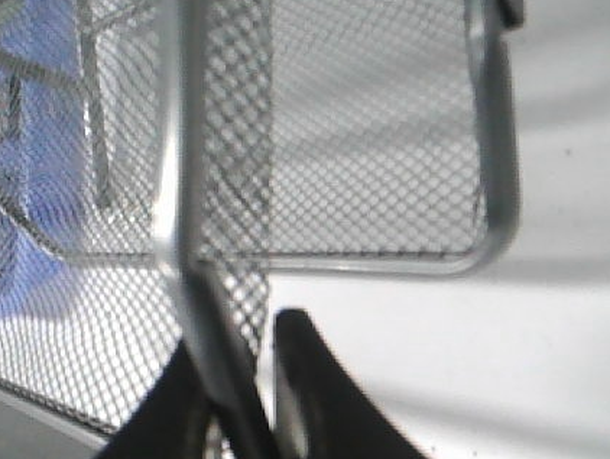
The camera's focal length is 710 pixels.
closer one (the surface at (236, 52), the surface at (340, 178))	The surface at (236, 52)
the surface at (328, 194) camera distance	247 millimetres
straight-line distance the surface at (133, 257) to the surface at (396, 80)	128 millimetres
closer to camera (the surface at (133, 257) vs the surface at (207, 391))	The surface at (207, 391)
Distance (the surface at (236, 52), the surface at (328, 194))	180 millimetres
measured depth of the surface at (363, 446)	78 millimetres
